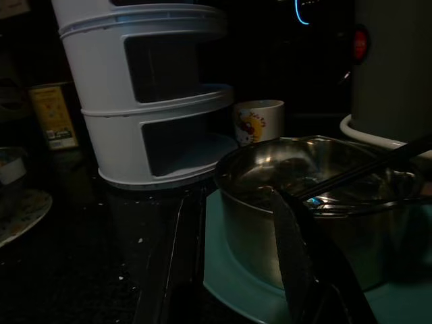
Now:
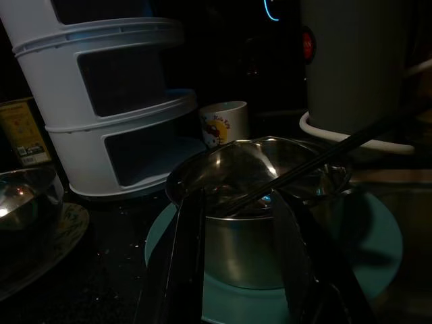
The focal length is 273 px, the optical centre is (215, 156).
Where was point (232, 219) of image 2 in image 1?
hidden
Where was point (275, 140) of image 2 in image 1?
[325, 139]
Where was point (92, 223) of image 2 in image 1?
[122, 211]
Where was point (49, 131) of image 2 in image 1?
[85, 115]
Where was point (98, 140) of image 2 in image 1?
[136, 127]
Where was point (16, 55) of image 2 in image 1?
[62, 36]
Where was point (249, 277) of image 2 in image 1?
hidden
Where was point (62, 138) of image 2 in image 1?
[98, 122]
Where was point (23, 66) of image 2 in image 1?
[68, 47]
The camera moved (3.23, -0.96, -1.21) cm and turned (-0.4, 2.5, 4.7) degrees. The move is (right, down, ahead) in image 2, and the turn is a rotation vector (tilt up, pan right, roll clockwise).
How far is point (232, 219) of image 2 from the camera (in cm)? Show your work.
In image 1: hidden, so can't triangulate
Estimated depth ≈ 17.0 cm
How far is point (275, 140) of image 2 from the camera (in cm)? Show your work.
In image 1: (325, 139)
Lens distortion: small
Corrected for the turn = (325, 139) rotated by (0.4, -2.5, -4.7) degrees = (310, 129)
Parallax in x = 310 − 275 = 35 px
Pixels from centre = 310 − 215 = 95 px
Depth = (focal length × move right − pixels from centre × move ahead) ÷ parallax = (273 × 3.23 − 95 × (-1.21)) ÷ 35 = (881.79 − (-114.95)) ÷ 35 = 996.74 ÷ 35 = 28.5 cm
